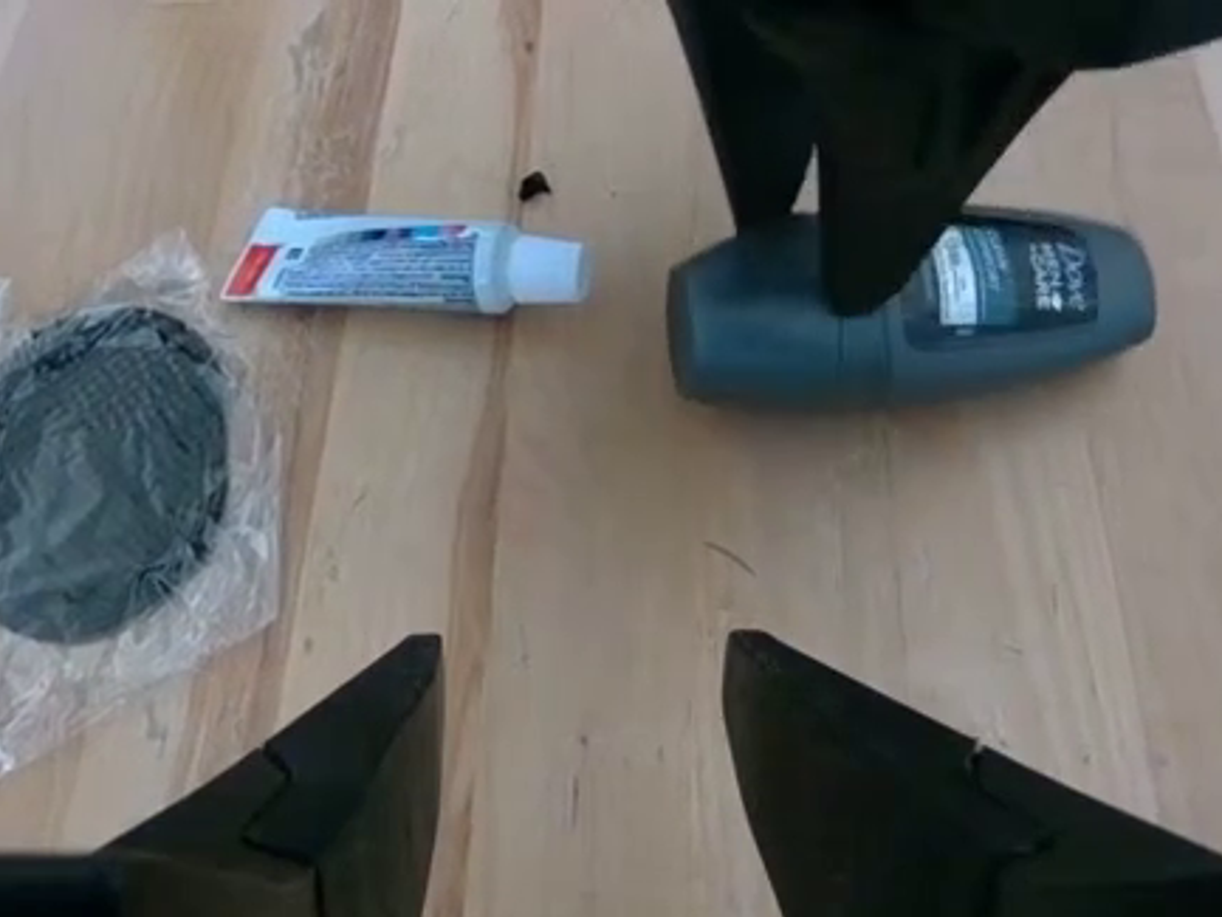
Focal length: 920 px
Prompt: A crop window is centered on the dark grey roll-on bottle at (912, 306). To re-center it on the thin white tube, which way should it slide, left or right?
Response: left

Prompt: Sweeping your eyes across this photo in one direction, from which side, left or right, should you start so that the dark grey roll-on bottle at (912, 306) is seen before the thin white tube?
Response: right

